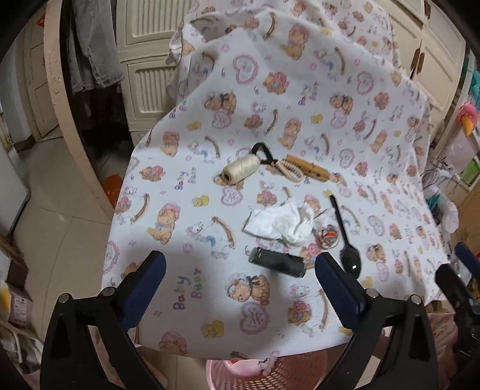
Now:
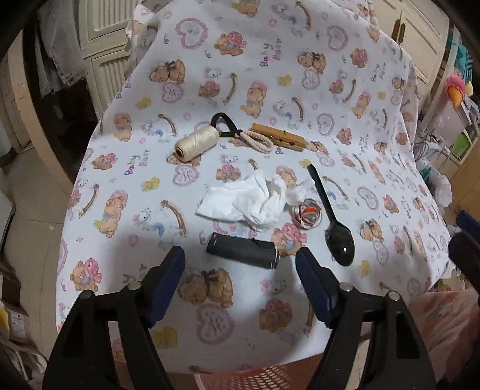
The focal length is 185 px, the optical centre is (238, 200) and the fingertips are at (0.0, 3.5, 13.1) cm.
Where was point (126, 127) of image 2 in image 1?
[173, 144]
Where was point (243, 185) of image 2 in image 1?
[280, 210]
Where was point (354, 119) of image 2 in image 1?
[371, 154]
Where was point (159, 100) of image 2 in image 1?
[209, 125]
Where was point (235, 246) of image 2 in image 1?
[273, 258]
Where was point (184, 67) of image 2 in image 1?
[236, 99]
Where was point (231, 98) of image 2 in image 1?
[270, 130]
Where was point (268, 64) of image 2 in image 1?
[305, 103]
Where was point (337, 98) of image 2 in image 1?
[358, 135]
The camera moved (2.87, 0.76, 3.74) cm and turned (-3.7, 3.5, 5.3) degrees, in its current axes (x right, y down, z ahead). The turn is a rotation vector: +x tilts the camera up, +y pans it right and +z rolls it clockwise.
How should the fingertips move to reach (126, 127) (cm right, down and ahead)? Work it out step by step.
Match in image 1: (173, 144)
Lens distortion: too large to triangulate
Depth ~ 18.6 cm
Right of the camera ~ -14.0 cm
Down from the camera ~ -9.0 cm
From the fingertips = (right, down, depth) - fingertips = (-14.0, -9.0, 18.6) - (0.0, 3.5, 13.1) = (-14.0, -12.5, 5.5) cm
Between the fingers? no
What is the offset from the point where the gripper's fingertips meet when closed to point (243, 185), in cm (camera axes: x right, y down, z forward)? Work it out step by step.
Match in image 1: (280, 210)
Lens distortion: too large to triangulate
Depth ~ 15.4 cm
Right of the camera = (x - centre x) * depth / focal length = (243 - 238) * 15.4 / 185 = 0.4 cm
Down from the camera = (y - centre y) * depth / focal length = (185 - 200) * 15.4 / 185 = -1.2 cm
From the fingertips = (right, down, depth) - fingertips = (0.4, -1.2, 15.4) - (0.0, 3.5, 13.1) = (0.4, -4.7, 2.3) cm
Between the fingers? no
